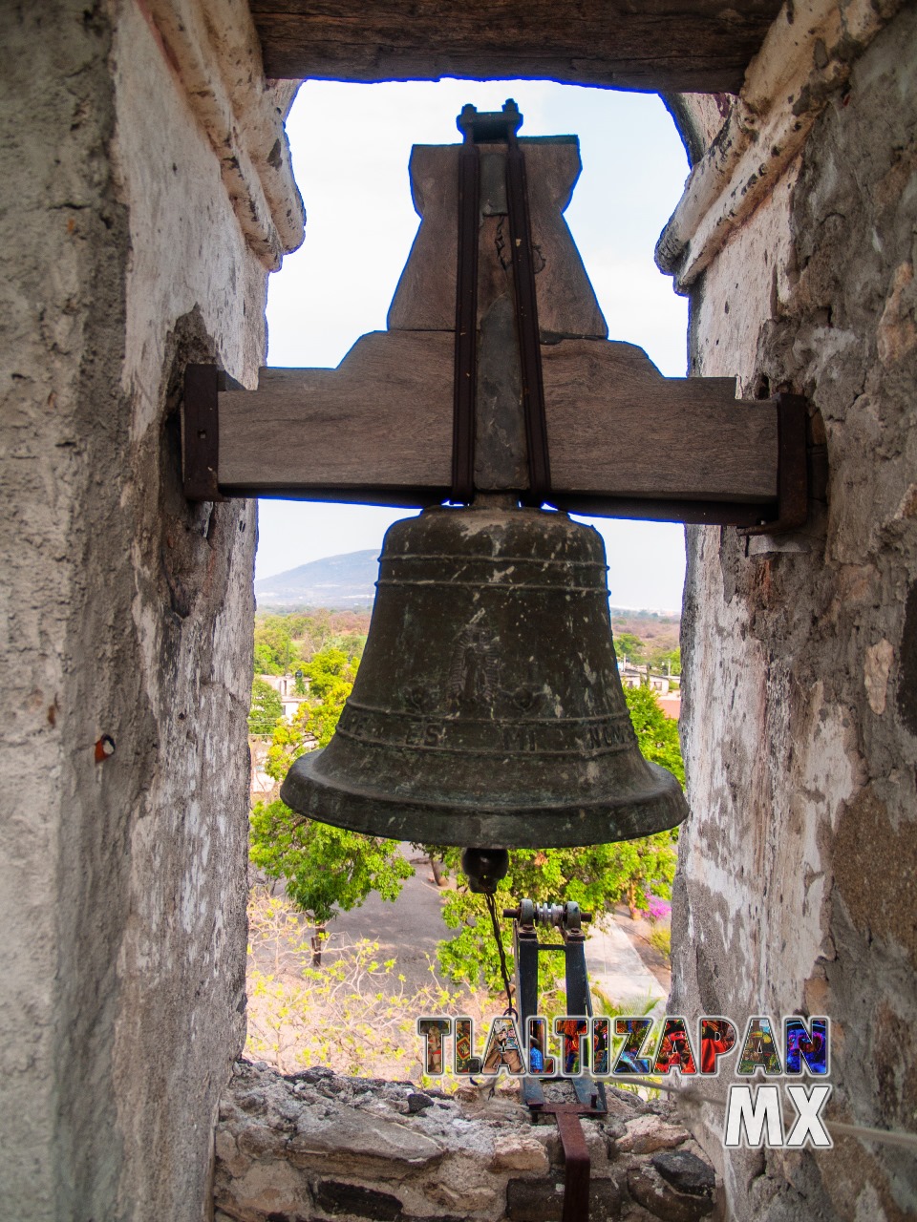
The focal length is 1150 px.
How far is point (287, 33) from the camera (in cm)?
234.9
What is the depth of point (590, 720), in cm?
199.7
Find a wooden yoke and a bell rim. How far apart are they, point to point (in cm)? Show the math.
Wooden yoke: at (581, 388), depth ≈ 216.8 cm
Bell rim: at (479, 814), depth ≈ 184.3 cm
Difference in the image plane ≈ 77.5 cm
Depth difference = 216.8 − 184.3 = 32.5 cm
Total distance = √(difference in the image plane² + depth difference²) = √(77.5² + 32.5²) = 84.0 cm
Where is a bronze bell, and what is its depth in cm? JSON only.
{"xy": [487, 697], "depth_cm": 195.2}
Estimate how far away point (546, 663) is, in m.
1.984
